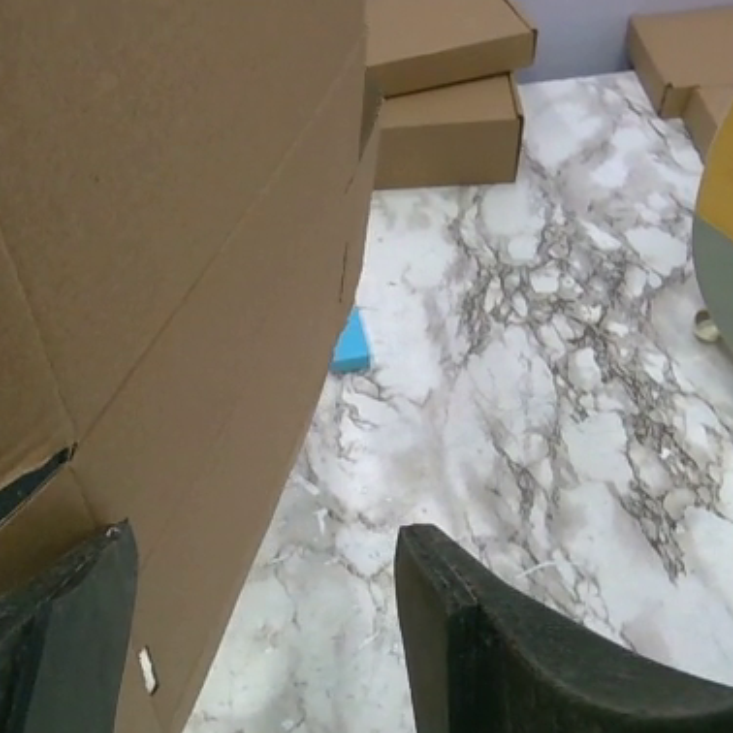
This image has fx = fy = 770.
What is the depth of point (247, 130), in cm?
17.0
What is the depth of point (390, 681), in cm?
42.0
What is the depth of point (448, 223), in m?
0.646
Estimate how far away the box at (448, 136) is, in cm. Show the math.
Real span ≈ 8.0 cm
Endpoints: (446, 89), (451, 185)
Span in pixels = √((451 − 446)² + (185 − 89)²) = 96 px
Distance from the camera = focal length × real span ÷ span in pixels = 770 × 8.0 ÷ 96 = 64.2 cm
